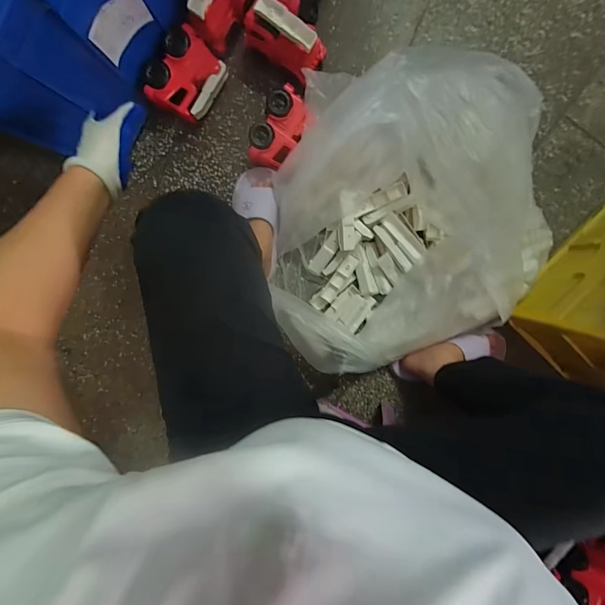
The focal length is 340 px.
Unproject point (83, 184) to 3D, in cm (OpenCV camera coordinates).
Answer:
(-22.7, -12.3, 35.7)

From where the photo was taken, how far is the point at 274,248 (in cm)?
74.7

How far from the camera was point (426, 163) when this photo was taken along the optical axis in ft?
1.940

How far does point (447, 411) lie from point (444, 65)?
2.123 feet

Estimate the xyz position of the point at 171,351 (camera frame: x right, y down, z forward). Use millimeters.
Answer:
(-169, 63, 443)

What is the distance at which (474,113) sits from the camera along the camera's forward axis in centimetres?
51.8

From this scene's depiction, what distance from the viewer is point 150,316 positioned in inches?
16.81

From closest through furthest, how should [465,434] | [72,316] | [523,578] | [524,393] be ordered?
[523,578] < [524,393] < [465,434] < [72,316]

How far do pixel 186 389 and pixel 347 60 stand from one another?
28.84 inches

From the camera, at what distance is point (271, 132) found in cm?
66.4

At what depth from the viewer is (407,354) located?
71.9cm

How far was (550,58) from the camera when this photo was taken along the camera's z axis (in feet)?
2.267

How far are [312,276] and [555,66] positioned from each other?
26.02 inches

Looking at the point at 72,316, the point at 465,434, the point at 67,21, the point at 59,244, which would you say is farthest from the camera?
the point at 72,316

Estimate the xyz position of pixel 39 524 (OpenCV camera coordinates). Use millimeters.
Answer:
(-112, 95, 148)

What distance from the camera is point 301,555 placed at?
170 mm

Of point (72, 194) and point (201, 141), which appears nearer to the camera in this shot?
point (72, 194)

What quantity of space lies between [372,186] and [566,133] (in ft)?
1.440

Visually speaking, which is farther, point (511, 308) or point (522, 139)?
point (511, 308)

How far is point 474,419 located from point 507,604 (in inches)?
21.38

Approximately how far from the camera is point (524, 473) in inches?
23.35

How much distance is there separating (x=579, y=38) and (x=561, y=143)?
0.654 feet
